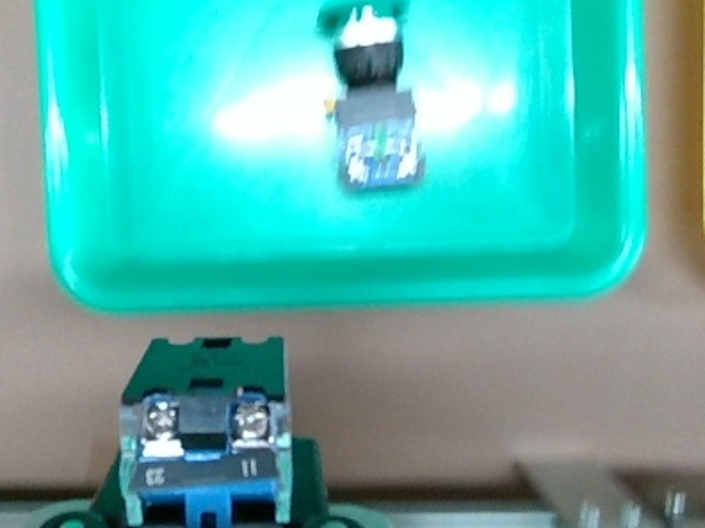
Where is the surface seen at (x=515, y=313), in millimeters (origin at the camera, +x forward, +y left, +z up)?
(320, -72, -22)

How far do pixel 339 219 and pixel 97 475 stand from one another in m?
0.17

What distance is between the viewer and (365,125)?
0.28 meters

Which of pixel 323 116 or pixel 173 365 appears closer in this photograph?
pixel 173 365

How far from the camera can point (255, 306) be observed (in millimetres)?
294

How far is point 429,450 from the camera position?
32.6 centimetres

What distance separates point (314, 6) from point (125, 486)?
24.2cm

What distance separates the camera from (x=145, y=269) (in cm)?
30.6

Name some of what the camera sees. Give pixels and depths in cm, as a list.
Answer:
- button (203, 450): 12.0 cm

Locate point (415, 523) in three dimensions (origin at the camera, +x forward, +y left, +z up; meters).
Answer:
(0.273, -0.023, -0.099)

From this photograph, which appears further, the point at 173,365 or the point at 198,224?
the point at 198,224

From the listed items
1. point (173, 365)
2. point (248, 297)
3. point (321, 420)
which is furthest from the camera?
point (321, 420)

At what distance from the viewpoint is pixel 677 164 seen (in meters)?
0.31

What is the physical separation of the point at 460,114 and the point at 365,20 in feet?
0.20

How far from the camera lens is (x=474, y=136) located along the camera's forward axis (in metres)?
0.31

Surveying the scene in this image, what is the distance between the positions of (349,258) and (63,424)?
0.523 feet

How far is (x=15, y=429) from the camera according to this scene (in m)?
0.32

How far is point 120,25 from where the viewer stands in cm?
30.0
